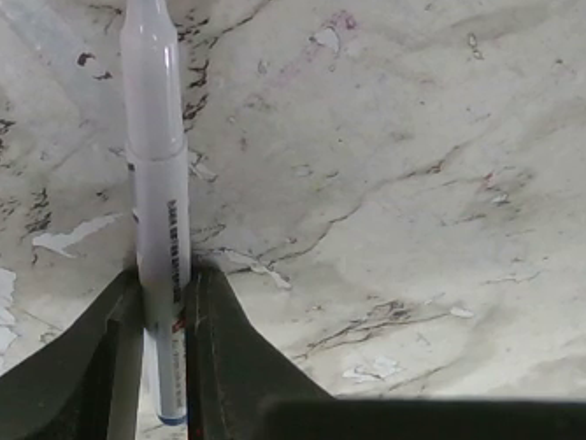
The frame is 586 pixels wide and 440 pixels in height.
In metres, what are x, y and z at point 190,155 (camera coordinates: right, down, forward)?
(-0.018, -0.011, 0.119)

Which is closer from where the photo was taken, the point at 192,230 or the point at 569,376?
the point at 192,230

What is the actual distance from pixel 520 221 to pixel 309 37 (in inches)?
2.55

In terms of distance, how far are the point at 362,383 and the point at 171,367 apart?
6.1cm

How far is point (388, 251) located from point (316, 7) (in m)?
0.062

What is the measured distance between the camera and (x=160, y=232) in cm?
12.6

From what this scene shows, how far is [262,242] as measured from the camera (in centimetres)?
14.0

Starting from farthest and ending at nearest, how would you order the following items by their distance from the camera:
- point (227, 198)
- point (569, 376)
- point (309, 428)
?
point (569, 376), point (227, 198), point (309, 428)

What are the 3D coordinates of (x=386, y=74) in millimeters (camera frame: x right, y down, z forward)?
(14, -23, 110)

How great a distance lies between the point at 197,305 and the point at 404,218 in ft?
0.151

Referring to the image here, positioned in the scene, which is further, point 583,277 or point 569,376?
point 569,376

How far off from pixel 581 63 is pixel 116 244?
0.088m

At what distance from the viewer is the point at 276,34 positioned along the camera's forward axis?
0.333 feet

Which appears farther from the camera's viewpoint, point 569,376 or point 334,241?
point 569,376

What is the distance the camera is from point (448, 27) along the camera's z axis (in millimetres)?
105

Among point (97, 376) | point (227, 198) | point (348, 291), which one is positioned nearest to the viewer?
point (97, 376)

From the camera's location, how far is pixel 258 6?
97mm

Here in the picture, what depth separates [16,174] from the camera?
0.385 ft

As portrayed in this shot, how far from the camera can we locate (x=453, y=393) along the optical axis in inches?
7.98

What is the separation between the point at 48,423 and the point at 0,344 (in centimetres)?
10.6

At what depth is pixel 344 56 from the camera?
10.6 centimetres

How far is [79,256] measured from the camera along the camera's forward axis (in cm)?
13.7

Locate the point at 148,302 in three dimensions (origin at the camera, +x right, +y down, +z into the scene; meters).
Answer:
(-0.030, 0.017, 0.140)
